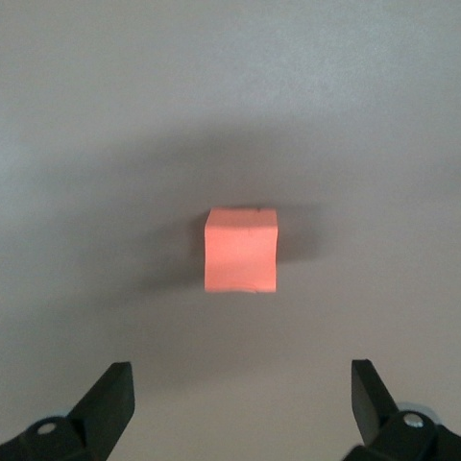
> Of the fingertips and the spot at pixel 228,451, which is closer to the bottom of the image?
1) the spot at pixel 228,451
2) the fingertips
1)
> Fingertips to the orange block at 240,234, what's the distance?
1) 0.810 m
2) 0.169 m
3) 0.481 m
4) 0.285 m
2)
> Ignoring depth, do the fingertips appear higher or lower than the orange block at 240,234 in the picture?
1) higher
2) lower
2)
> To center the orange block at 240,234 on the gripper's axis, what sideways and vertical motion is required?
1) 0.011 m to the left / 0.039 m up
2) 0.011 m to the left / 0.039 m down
1)
